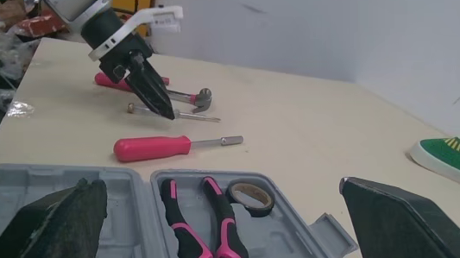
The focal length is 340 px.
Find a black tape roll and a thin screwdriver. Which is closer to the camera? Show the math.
Black tape roll: at (246, 193), depth ≈ 31.3 cm
Thin screwdriver: at (148, 147), depth ≈ 34.5 cm
Depths: 31.3 < 34.5
Closer: black tape roll
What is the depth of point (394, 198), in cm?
7.5
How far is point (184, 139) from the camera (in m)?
0.375
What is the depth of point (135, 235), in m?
0.235
